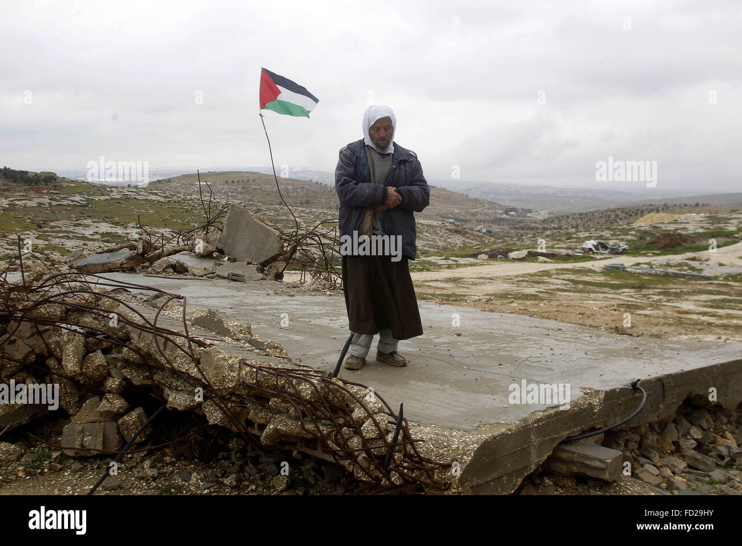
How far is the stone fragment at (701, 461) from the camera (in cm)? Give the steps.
Endpoints: (683, 455), (715, 468)
Real span: about 27.3 cm
Span in the image = sqrt((715 - 683)^2 + (468 - 455)^2) = 35 px
Focal length: about 500 px
Depth = focal length * real span / span in the image = 500 * 27.3 / 35 = 390.0 cm
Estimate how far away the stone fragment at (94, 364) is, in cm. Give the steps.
Endpoints: (97, 349), (96, 382)
Real span: about 24.0 cm
Span in the image = sqrt((97 - 96)^2 + (382 - 349)^2) = 33 px
Depth = focal length * real span / span in the image = 500 * 24.0 / 33 = 363.6 cm
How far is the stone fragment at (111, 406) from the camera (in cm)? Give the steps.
Endpoints: (98, 406), (128, 406)
Real span: about 21.6 cm
Span in the image = 128 - 98 = 30 px
Depth = focal length * real span / span in the image = 500 * 21.6 / 30 = 360.0 cm
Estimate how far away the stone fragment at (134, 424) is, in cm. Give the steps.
Endpoints: (128, 412), (142, 442)
Real span: about 23.9 cm
Span in the image = sqrt((142 - 128)^2 + (442 - 412)^2) = 33 px
Depth = focal length * real span / span in the image = 500 * 23.9 / 33 = 362.1 cm
